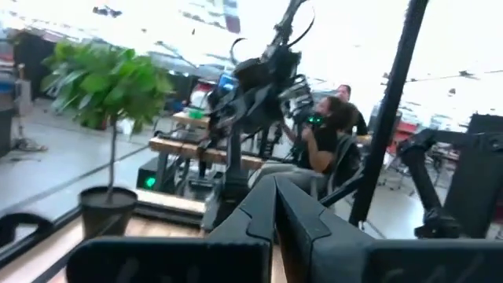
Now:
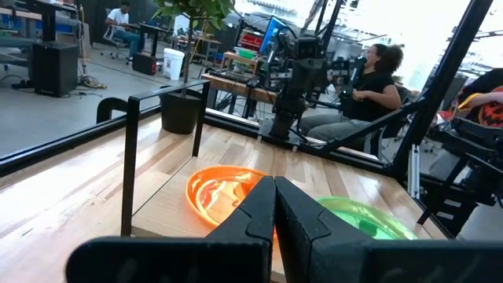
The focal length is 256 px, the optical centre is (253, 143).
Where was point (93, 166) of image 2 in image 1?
out of view
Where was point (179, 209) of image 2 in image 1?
out of view
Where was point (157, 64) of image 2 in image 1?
[108, 118]
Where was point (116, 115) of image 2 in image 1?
[25, 233]
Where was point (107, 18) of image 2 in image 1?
[52, 74]
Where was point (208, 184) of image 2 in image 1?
out of view
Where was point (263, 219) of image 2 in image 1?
on the gripper
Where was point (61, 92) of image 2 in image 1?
out of view
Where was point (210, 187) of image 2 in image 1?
out of view
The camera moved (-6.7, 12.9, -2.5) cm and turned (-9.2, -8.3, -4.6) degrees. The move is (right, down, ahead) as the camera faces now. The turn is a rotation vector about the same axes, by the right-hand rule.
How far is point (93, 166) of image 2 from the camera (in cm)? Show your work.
In image 1: out of view, so can't triangulate
Depth ≈ 42.7 cm
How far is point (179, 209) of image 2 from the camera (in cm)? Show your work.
In image 1: out of view, so can't triangulate
Depth ≈ 31.1 cm
